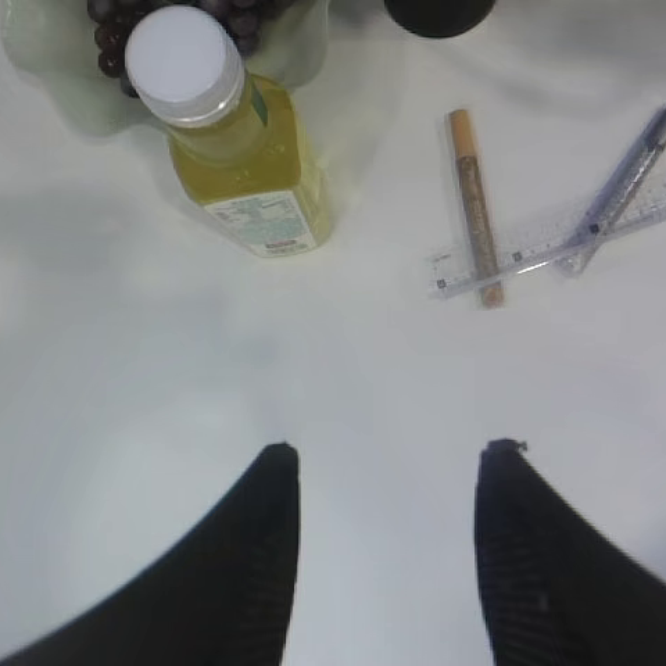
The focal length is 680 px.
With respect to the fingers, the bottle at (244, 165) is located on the left.
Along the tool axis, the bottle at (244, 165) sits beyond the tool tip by 20.4 centimeters.
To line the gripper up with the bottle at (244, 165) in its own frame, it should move 6.1 centimeters left and 2.4 centimeters up.
